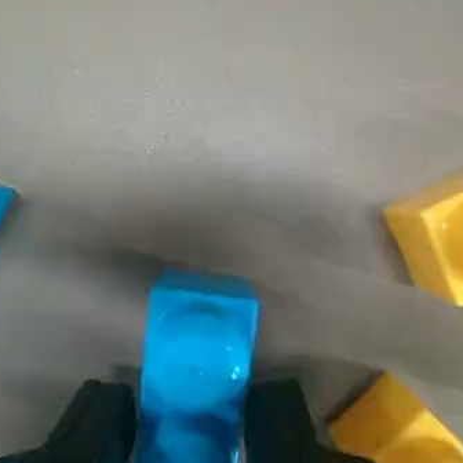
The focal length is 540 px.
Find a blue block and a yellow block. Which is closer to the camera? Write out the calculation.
Blue block: at (201, 317), depth ≈ 13.0 cm
Yellow block: at (389, 427), depth ≈ 16.4 cm
Comparison: 13.0 < 16.4
Closer: blue block
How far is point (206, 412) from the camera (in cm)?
13.2
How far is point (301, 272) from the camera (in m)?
0.190
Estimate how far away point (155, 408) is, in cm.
13.6
